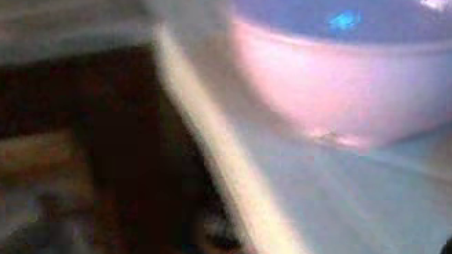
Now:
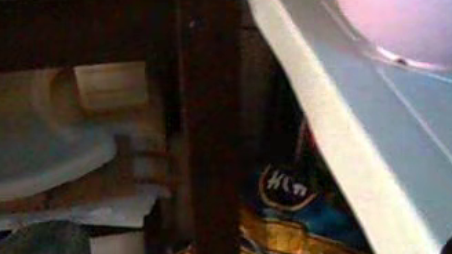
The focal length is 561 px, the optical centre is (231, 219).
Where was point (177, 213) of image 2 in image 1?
out of view
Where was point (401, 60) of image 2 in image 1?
[326, 137]
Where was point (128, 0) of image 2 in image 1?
[26, 73]
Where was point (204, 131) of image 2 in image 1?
[129, 199]
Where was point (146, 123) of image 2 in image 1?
[72, 179]
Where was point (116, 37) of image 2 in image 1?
[17, 113]
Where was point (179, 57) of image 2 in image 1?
[91, 126]
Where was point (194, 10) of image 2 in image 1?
[102, 76]
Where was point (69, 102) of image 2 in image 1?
out of view
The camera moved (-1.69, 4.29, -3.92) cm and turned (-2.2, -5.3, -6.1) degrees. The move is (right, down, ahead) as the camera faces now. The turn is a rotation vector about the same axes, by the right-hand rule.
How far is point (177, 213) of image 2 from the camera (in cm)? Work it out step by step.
Match in image 1: out of view, so can't triangulate
Estimated depth ≈ 95.5 cm
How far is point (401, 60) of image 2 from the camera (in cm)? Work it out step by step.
Match in image 1: (326, 137)
Lens distortion: small
With the camera's turn undone = (326, 137) rotated by (2.2, 5.3, 6.1) degrees = (391, 127)
Shift in y = 127 − 60 = 67 px
Pixels from centre = 127 − 219 = -92 px
Depth = (focal length × move down − pixels from centre × move ahead) / shift = (561 × 4.29 − (-92) × (-3.92)) / 67 = (2406.69 − 360.64) / 67 = 2046.05 / 67 = 30.5 cm
